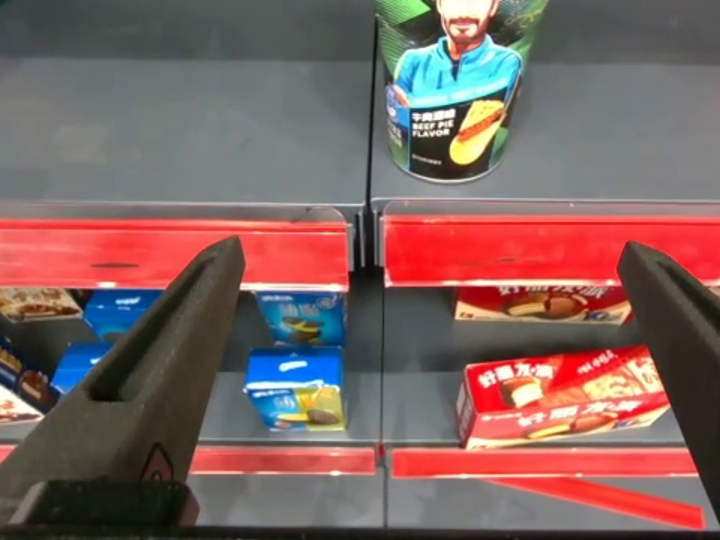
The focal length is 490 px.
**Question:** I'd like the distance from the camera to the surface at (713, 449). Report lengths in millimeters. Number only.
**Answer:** 82

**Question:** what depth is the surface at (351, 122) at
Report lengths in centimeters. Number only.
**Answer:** 29.9

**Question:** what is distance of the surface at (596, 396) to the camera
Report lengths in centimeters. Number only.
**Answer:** 49.2

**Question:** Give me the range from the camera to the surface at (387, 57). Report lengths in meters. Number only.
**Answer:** 0.230

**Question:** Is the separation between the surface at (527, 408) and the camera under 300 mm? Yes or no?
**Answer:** no

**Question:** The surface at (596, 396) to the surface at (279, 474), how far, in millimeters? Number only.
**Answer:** 376

